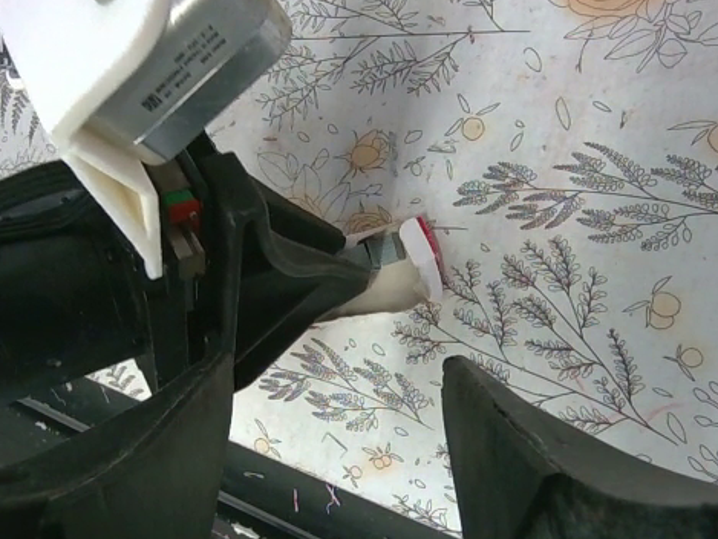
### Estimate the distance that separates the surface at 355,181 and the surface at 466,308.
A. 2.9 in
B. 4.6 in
A

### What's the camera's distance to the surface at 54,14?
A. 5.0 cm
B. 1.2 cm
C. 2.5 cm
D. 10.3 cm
D

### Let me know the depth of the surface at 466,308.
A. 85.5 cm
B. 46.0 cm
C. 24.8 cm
C

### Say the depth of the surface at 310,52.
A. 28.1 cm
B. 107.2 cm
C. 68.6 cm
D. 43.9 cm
A

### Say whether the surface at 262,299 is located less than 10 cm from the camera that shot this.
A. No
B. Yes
A

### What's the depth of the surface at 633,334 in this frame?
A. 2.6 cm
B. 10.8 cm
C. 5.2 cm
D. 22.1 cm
D

